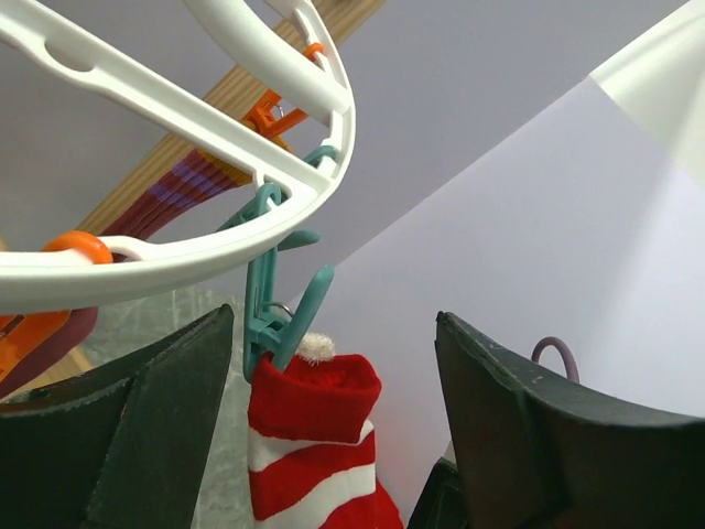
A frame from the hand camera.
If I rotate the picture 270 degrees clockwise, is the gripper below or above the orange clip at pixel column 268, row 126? Above
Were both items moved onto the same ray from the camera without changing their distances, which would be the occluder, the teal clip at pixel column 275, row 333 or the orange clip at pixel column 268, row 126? The teal clip
